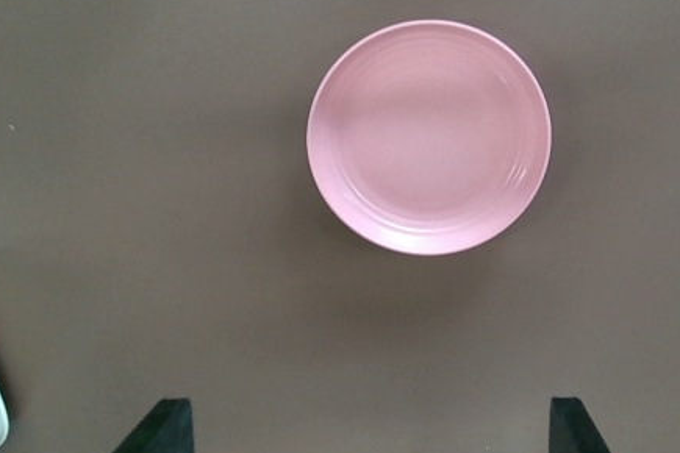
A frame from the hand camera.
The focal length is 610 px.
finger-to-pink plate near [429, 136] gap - 36 cm
